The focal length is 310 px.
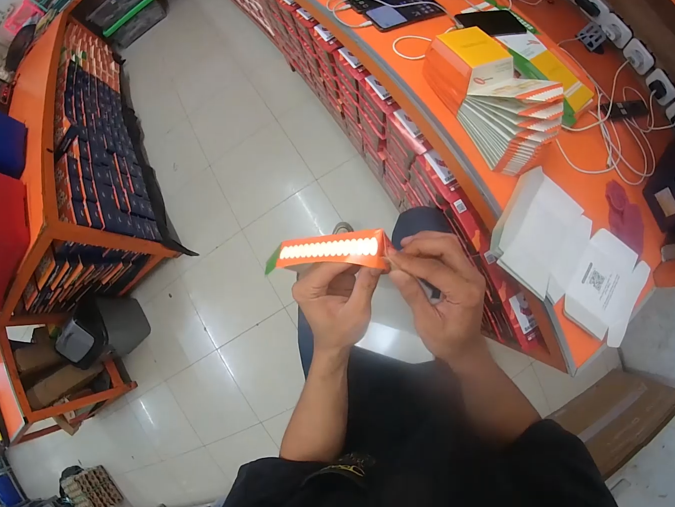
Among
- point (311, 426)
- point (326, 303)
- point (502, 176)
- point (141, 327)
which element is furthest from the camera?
point (141, 327)

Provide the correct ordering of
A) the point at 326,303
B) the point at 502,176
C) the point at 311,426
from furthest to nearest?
the point at 502,176
the point at 311,426
the point at 326,303

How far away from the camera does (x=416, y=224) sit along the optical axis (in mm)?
673

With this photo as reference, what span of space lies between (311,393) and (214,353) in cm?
118.3

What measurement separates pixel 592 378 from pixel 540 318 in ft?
3.932

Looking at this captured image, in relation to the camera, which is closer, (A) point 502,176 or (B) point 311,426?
(B) point 311,426

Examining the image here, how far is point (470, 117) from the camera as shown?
1.364 feet

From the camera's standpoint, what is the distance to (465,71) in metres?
0.360

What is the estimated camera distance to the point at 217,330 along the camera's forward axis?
1298 millimetres

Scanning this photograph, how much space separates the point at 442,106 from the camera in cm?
46.2

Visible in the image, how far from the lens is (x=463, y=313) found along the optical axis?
25.1 centimetres

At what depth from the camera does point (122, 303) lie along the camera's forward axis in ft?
4.482

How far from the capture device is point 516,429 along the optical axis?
0.943 ft

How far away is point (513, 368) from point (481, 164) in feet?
3.856

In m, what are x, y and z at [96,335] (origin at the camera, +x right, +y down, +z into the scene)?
(-1.038, 0.336, 0.986)

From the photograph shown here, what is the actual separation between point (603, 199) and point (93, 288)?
179.1 cm

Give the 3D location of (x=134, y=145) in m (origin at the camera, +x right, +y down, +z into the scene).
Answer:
(-1.101, -0.606, 1.339)

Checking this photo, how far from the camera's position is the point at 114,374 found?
4.064ft

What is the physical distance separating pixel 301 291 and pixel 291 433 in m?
0.206

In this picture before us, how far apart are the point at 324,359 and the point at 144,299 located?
1.490m

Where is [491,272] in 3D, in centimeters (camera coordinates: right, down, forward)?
(31.0, 3.5, 56.5)

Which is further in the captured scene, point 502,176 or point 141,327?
point 141,327

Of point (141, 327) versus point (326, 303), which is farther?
point (141, 327)
